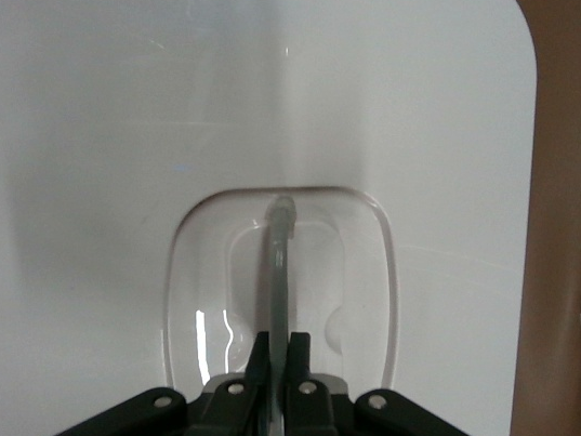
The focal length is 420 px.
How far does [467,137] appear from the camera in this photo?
17.3 cm

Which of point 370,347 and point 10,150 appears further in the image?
point 370,347

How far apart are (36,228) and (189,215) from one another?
0.180 feet

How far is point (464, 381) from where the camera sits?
0.620 feet

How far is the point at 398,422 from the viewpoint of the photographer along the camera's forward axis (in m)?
0.10

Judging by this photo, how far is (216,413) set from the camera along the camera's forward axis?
0.11m

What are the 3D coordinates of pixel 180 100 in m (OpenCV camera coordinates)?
(-0.040, -0.043, 0.154)

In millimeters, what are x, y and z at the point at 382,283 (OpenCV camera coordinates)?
(40, 28, 180)

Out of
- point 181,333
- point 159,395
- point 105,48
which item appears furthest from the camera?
point 181,333

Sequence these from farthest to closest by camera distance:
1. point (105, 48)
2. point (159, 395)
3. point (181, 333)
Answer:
1. point (181, 333)
2. point (105, 48)
3. point (159, 395)

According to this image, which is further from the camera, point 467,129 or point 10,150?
point 467,129

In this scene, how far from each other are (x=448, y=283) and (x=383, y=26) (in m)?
0.11

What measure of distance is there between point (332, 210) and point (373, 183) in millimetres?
20

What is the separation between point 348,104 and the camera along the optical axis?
163 millimetres

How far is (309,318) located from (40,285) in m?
0.10

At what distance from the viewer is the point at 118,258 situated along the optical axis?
16.1cm

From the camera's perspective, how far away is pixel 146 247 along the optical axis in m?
0.16

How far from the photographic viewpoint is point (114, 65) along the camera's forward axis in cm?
14.9

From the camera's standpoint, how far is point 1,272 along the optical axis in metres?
0.16

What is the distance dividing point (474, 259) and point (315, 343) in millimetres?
79

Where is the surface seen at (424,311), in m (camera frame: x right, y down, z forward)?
(0.060, 0.041, 0.184)

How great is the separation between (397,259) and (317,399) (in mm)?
82

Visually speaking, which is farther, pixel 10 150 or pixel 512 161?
pixel 512 161
